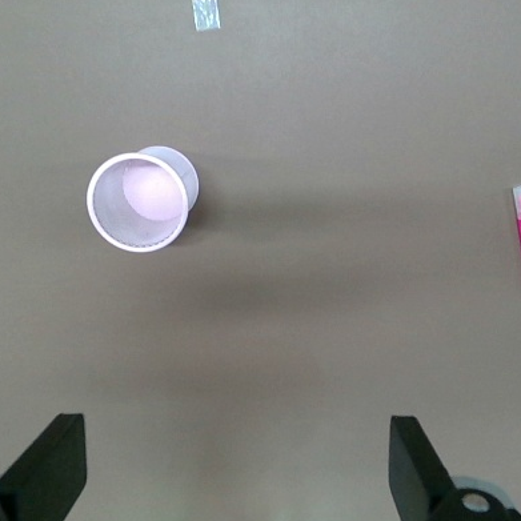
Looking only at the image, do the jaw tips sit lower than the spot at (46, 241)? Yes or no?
Yes.
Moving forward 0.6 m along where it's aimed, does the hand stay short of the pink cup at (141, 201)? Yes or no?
No.
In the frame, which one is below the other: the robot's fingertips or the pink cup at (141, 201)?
The robot's fingertips.
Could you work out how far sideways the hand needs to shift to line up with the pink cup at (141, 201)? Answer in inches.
Left 5.0 in.
